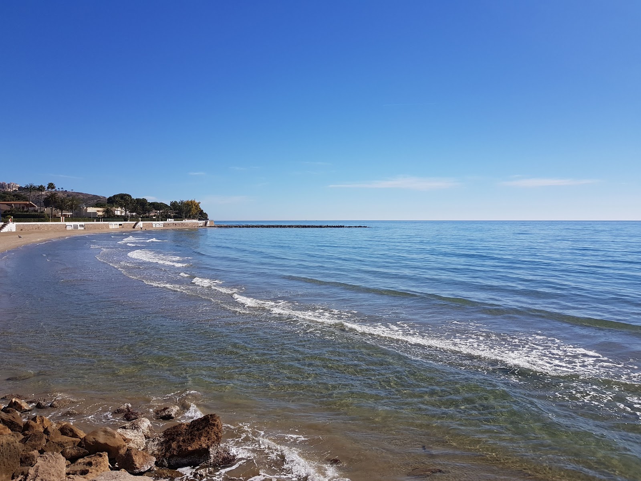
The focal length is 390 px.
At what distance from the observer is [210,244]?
6094cm

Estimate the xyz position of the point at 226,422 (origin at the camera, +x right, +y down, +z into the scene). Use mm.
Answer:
(-1631, 3141, 6762)

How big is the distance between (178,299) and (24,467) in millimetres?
13569

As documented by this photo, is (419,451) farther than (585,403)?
No

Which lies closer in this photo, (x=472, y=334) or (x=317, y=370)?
(x=317, y=370)

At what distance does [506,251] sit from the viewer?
42.7 m

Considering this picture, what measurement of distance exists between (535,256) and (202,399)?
3722 cm

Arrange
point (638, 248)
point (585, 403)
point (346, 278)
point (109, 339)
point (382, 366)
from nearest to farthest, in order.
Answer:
point (585, 403)
point (382, 366)
point (109, 339)
point (346, 278)
point (638, 248)

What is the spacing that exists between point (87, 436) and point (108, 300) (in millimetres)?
13544

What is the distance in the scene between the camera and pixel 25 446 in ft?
16.4

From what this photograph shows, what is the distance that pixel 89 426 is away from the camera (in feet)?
21.3

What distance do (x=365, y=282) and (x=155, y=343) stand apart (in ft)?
46.1

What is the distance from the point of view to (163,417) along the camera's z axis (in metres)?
6.84

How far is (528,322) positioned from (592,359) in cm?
389

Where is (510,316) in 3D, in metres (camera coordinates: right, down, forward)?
(7.37, 2.95, 15.13)

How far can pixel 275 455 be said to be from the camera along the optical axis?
5.76 m

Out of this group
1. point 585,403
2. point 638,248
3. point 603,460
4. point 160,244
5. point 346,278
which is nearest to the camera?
point 603,460

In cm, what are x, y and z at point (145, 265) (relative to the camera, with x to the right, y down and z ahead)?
(-1423, 200, 3177)

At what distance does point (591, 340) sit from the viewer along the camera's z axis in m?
12.1

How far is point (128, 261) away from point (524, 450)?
34.5 m

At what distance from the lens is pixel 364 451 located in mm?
5930

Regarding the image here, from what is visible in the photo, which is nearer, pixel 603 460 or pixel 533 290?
pixel 603 460

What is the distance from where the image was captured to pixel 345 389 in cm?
827
